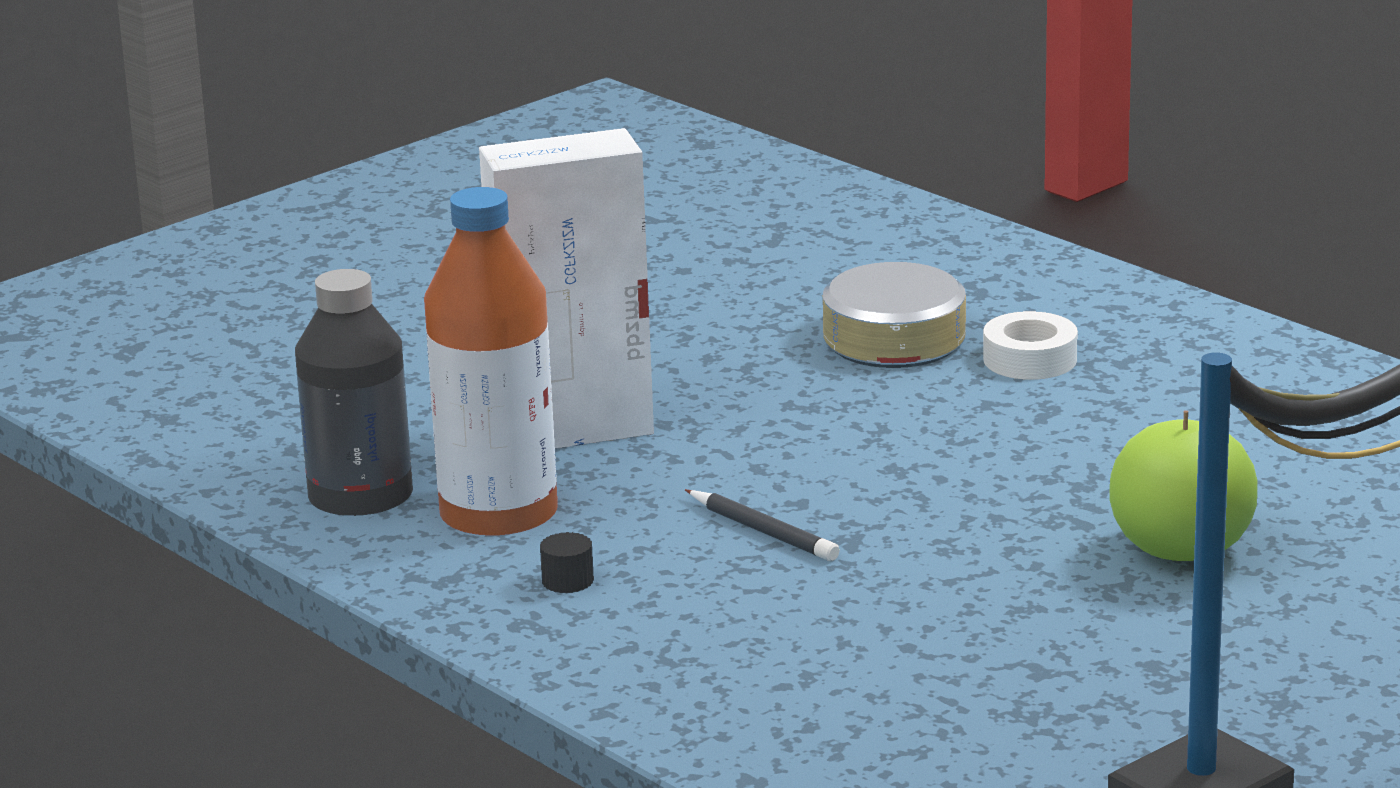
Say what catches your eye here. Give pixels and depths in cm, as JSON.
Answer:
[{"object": "bottle", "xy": [352, 401], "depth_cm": 182.6}, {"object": "pen", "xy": [768, 525], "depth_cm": 181.3}]

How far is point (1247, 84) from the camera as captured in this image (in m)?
4.437

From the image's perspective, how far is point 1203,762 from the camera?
5.110ft

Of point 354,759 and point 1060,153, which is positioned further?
point 1060,153

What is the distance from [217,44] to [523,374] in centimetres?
300.5

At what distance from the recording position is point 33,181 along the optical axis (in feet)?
13.979

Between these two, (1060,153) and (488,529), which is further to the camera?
(1060,153)

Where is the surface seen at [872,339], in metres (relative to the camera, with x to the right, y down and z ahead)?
(0.101, -0.032, 1.996)

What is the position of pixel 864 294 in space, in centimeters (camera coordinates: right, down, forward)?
(9.7, -5.9, 201.7)

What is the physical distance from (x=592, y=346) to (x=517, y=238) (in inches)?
3.18

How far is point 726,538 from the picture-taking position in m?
1.818

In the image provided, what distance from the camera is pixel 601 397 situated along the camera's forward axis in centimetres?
191.5

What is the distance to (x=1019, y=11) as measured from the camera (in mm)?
4726

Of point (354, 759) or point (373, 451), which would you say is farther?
point (354, 759)

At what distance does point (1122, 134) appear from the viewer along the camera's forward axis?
4.106 meters

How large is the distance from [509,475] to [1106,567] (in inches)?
12.58

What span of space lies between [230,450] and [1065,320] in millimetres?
495

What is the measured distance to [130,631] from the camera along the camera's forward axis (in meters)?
3.207
